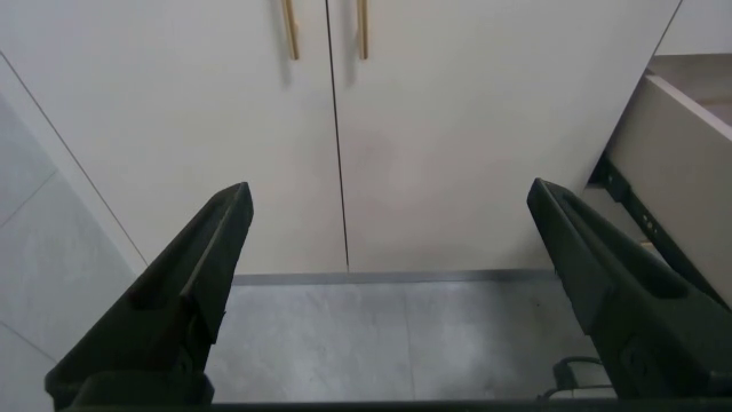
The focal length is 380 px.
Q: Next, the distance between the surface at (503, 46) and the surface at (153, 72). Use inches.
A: 17.1 inches
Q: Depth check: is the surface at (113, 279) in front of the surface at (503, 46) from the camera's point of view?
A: No
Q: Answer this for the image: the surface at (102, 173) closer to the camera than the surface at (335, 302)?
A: Yes
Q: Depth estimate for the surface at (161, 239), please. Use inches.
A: 26.6 inches
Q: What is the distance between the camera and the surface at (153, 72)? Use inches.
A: 18.3 inches
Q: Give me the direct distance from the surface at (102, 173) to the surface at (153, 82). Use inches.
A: 7.6 inches
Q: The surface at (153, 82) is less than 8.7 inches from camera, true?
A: No
